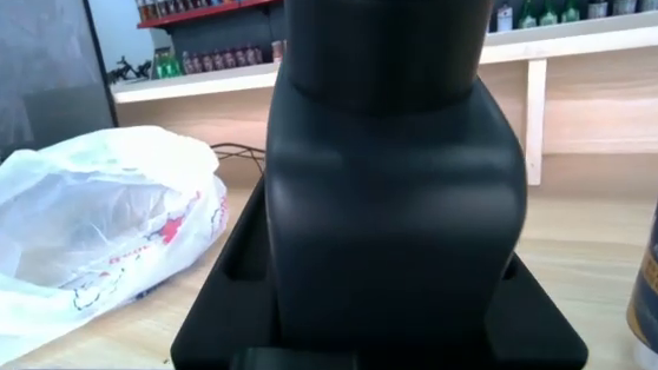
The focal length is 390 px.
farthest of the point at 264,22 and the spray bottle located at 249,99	Not in frame
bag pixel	83,239
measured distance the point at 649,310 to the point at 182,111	727 millimetres
